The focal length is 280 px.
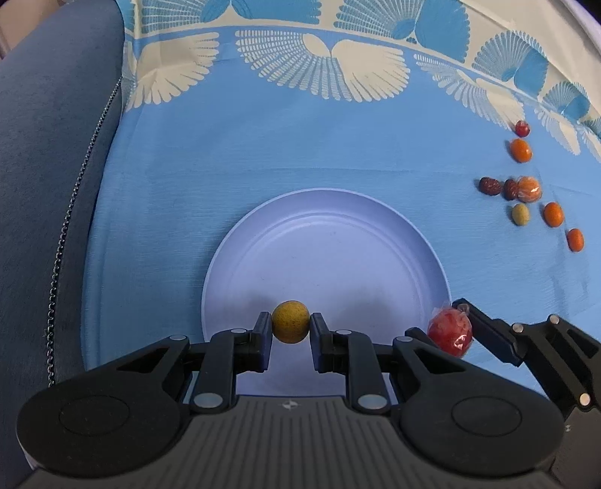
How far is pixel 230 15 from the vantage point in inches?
11.35

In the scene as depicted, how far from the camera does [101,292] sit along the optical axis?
0.640 ft

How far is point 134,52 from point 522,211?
56.5cm

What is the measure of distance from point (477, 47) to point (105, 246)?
0.679 metres

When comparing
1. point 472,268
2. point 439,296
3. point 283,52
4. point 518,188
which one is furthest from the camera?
point 283,52

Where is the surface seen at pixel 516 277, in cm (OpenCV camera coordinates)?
(26.0, 3.1, 24.7)

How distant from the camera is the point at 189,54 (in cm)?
31.1

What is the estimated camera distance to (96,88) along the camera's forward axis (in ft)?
0.709

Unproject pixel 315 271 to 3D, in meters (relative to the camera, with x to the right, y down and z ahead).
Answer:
(0.018, 0.017, 0.225)

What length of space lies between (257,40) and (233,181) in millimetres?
257

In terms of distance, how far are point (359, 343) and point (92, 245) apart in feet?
0.771

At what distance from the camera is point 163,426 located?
0.047m

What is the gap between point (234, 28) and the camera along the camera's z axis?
308 millimetres

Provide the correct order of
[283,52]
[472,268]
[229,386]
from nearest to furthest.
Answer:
[229,386]
[472,268]
[283,52]

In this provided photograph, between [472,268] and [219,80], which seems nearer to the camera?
[472,268]

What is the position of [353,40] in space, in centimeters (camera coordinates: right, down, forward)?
(9.7, -33.9, 34.8)

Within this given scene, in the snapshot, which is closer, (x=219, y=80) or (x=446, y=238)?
(x=446, y=238)

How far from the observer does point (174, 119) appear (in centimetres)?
28.2

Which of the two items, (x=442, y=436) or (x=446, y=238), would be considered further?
(x=446, y=238)

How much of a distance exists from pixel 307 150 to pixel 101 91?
0.257 m

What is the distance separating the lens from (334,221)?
0.784 feet

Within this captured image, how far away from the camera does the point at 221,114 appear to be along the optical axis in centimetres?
29.0

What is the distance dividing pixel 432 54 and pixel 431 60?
0.62 inches
